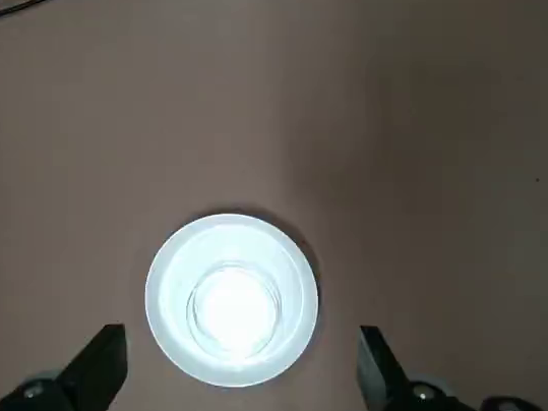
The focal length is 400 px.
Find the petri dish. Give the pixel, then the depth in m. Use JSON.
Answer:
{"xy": [232, 294], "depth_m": 0.431}

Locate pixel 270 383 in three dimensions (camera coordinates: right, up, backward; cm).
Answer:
(-0.4, -19.6, -43.4)

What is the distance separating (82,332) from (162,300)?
0.353 ft

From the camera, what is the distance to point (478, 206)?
1.347ft

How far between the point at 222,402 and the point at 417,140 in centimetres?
35.5

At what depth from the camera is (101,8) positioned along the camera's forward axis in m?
0.432

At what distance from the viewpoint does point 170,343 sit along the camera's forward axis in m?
0.429

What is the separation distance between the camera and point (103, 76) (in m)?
0.434

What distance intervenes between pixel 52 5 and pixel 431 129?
1.445 feet

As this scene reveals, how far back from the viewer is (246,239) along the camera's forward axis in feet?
1.395

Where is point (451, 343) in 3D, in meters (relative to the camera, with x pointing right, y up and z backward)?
(0.187, -0.145, -0.418)

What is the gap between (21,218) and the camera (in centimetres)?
44.7

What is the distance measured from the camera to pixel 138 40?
1.409 ft

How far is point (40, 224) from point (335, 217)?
13.20 inches

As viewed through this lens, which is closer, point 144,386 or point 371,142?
point 371,142

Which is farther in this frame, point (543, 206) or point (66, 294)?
point (66, 294)

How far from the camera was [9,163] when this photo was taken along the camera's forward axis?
44.6 centimetres
